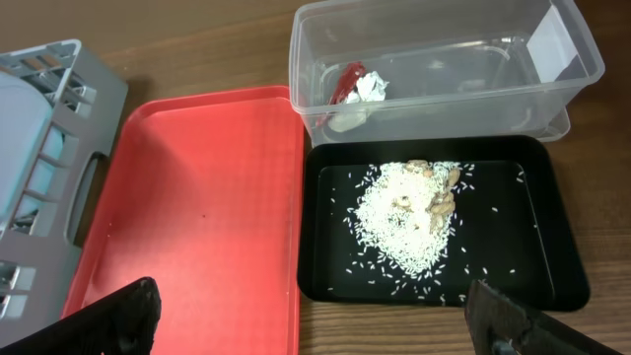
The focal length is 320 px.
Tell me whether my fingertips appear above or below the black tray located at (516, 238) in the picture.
below
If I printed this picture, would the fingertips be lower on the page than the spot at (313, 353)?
no
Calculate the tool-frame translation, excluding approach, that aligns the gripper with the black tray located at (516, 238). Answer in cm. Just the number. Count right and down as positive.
[+22.1, +13.4]
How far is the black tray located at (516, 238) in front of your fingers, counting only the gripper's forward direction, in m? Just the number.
0.217
